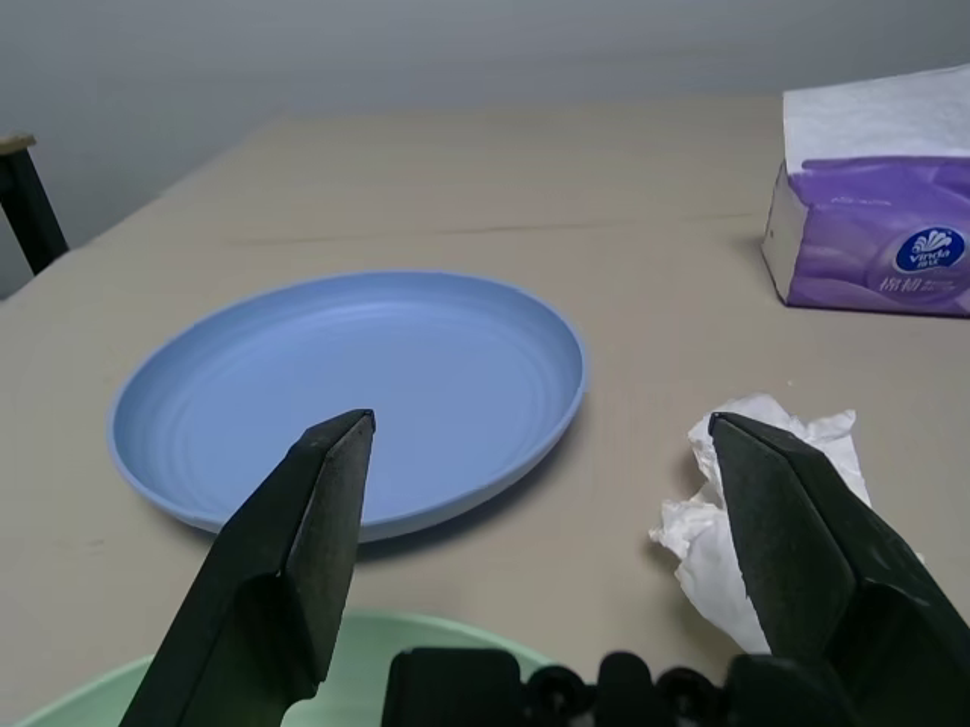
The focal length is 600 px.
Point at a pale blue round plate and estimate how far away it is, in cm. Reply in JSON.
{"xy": [358, 394], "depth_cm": 26.2}
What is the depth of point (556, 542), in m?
0.192
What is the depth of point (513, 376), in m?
0.260
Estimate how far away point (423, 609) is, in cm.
17.3
